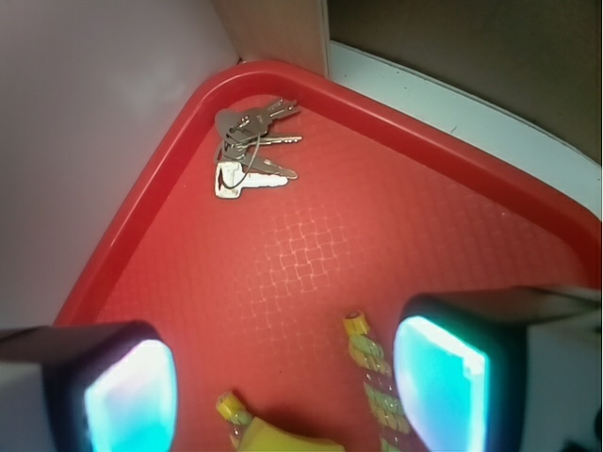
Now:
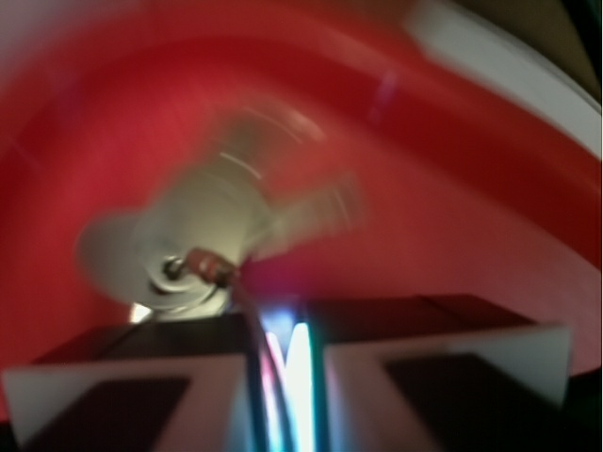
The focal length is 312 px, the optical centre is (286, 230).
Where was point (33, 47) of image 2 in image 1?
[198, 86]
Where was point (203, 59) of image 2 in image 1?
[257, 88]
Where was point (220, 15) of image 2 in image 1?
[262, 72]
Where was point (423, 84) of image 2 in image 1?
[332, 91]
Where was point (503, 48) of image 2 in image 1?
[401, 66]
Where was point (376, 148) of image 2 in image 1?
[324, 118]
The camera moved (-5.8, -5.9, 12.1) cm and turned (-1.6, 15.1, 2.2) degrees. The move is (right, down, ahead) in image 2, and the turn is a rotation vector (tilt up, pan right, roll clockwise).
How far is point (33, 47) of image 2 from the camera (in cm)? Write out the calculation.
In image 1: (198, 86)
Lens distortion: too large to triangulate
Depth ≈ 6.8 cm
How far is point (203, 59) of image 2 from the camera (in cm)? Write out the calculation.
In image 1: (257, 88)
Lens distortion: small
Corrected for the turn = (257, 88) rotated by (1.6, -15.1, -2.2) degrees = (163, 71)
Parallax in x = 163 - 203 = -40 px
Pixels from centre = 163 - 286 = -123 px
Depth = (focal length · move right - pixels from centre · move ahead) / parallax = (312 · (-5.8) - (-123) · 12.1) / (-40) = (-1809.6 - (-1488.3)) / (-40) = -321.3 / (-40) = 8.0 cm
